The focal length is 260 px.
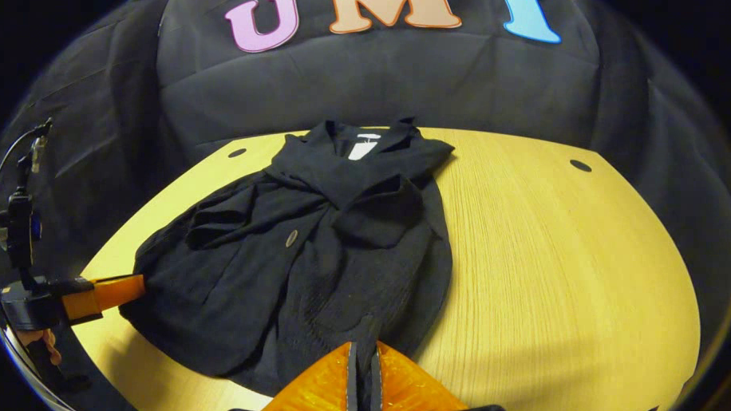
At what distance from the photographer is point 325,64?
26.59 inches

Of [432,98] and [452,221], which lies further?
[432,98]

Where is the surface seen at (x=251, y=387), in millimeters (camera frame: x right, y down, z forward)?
(-91, 156, 144)

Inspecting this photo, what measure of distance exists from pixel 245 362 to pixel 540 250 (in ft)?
1.118

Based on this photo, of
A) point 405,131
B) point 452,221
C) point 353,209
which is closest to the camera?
point 353,209

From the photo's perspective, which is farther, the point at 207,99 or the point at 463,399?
the point at 207,99

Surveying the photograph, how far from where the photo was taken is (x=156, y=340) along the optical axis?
0.172 metres

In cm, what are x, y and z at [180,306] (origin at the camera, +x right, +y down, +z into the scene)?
(-19.8, 10.9, 20.8)

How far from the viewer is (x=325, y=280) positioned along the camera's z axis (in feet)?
0.738

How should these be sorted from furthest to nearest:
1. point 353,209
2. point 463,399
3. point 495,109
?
point 495,109, point 353,209, point 463,399

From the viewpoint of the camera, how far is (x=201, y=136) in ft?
2.667

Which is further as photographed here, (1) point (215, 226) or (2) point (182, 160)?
(2) point (182, 160)

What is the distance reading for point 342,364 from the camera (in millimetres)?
105

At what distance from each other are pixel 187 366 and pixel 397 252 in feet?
0.797

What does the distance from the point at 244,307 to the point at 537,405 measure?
0.281 m

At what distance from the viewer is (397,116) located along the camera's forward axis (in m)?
0.728

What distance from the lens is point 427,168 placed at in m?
0.404

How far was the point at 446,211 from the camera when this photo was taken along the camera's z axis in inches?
13.34

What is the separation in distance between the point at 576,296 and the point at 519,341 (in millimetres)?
101

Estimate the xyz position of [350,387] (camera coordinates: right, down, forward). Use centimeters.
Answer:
(-0.5, 8.3, 8.3)

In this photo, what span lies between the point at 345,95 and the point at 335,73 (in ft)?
0.287

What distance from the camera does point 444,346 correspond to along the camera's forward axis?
0.577ft

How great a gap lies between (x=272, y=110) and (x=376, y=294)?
773 mm
